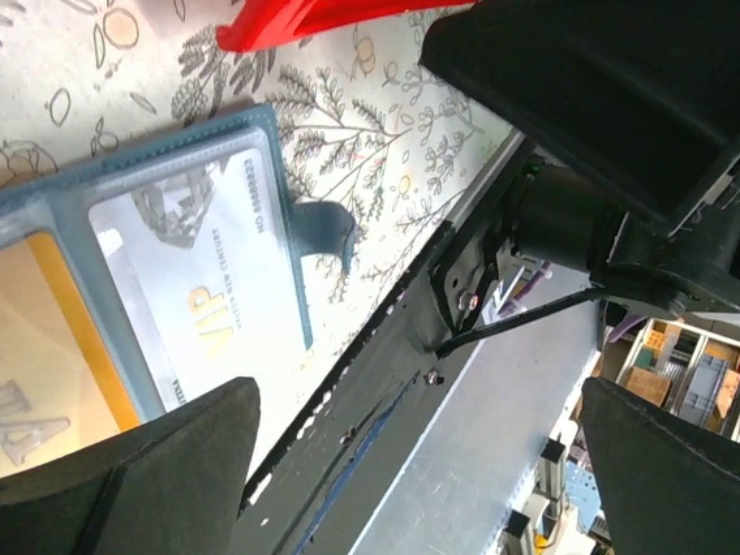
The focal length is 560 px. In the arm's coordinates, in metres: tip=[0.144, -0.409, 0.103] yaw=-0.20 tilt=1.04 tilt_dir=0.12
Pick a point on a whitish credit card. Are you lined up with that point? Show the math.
Whitish credit card: pixel (190, 232)
Where the gripper would land if it went straight down: (222, 297)
Offset right in the picture ≈ -0.004 m
Offset up in the picture ≈ 0.026 m
Picture right, in the arm's axes = (cos(yaw), sin(yaw)) = (cos(-0.20), sin(-0.20)) = (0.980, -0.199)
Picture up, in the arm's axes = (-sin(yaw), cos(yaw)) = (0.199, 0.980)
Move = offset right × picture right + offset up × picture up = -0.004 × (0.980, -0.199) + 0.026 × (0.199, 0.980) = (0.001, 0.026) m
Target = tip + move = (0.144, -0.409) + (0.001, 0.026) = (0.145, -0.383) m
Distance to move = √(0.001² + 0.026²) = 0.026 m
Lined up (within 0.02 m)? 0.026 ≥ 0.02, so no
